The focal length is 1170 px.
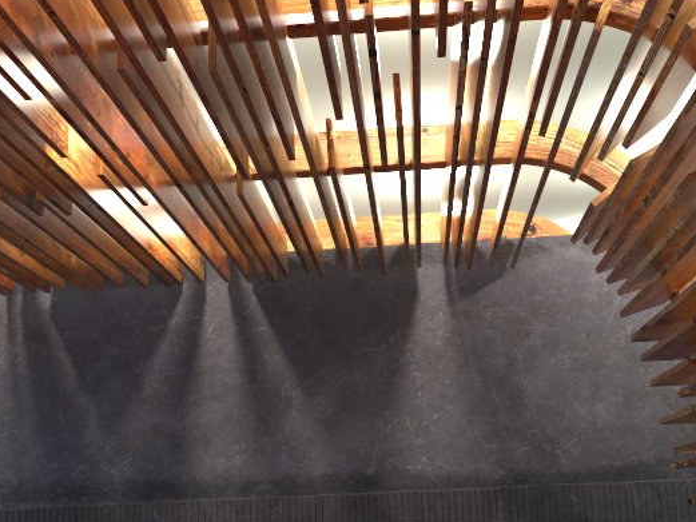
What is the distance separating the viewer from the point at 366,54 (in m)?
5.17

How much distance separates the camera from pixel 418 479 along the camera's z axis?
260 inches

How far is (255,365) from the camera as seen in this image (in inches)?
267

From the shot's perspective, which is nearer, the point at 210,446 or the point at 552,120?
the point at 552,120

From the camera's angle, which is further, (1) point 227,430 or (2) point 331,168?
(1) point 227,430

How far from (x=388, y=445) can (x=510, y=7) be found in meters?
3.82

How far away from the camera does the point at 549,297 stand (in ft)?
22.2

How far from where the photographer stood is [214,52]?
352 cm

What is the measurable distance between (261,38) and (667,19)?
120 centimetres

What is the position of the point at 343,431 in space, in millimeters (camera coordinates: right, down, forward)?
(-27, 929, 6674)

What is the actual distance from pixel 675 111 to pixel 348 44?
3.35m

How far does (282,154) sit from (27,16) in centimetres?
167

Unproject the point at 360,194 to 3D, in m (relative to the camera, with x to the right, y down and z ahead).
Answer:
(0.08, -0.43, 7.53)

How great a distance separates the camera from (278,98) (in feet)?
13.0

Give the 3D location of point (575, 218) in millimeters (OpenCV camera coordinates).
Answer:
(1617, -314, 8483)

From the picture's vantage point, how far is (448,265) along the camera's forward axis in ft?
22.4

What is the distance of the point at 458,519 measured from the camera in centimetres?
653

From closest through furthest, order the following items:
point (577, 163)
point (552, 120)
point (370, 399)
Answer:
point (577, 163) → point (552, 120) → point (370, 399)

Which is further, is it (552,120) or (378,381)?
(378,381)

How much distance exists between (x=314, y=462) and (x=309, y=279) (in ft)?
3.32

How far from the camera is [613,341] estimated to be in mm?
6687

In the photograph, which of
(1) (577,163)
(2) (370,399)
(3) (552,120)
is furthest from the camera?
(2) (370,399)

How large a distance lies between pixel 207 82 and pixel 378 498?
3.41 m
